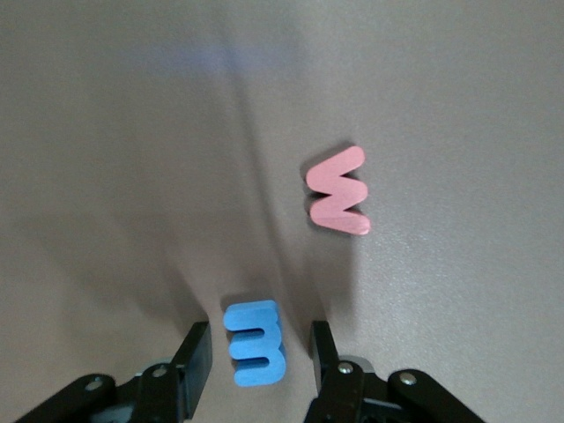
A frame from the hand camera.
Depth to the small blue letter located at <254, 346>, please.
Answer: 152 mm
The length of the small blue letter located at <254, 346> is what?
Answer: 39 mm
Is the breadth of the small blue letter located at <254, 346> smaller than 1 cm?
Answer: No
